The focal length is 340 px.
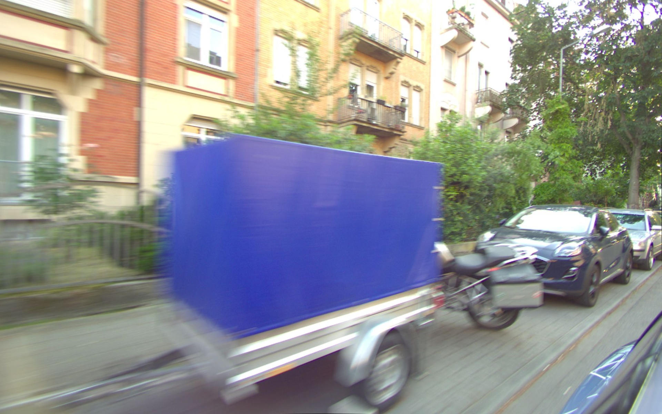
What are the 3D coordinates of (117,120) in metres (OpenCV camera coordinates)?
(-5.79, -2.19, 9.46)

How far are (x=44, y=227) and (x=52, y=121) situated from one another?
6971 millimetres

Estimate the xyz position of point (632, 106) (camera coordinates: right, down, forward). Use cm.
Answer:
(1427, -434, 1598)

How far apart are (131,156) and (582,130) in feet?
63.6

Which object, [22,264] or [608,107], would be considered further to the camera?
[608,107]

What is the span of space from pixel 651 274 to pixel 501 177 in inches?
185

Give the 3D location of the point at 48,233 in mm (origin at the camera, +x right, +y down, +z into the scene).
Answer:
(-3168, 327, 3893)

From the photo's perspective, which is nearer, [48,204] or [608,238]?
[48,204]

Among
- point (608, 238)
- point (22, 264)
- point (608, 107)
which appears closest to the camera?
point (22, 264)

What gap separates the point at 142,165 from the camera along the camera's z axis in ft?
31.9

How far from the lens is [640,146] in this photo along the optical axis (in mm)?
16050

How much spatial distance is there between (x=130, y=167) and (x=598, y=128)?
19907mm

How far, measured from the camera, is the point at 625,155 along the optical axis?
19971 millimetres

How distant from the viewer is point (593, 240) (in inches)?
208

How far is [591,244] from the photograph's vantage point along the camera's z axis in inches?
203

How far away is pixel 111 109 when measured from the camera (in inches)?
369

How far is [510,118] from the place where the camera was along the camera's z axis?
82.0ft

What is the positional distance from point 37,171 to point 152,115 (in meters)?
4.48

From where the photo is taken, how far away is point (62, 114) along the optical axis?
913cm

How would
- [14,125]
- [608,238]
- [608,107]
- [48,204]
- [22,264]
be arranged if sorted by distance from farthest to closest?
[608,107] → [14,125] → [608,238] → [22,264] → [48,204]

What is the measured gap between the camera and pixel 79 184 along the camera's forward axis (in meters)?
4.07

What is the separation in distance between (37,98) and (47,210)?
23.2 feet
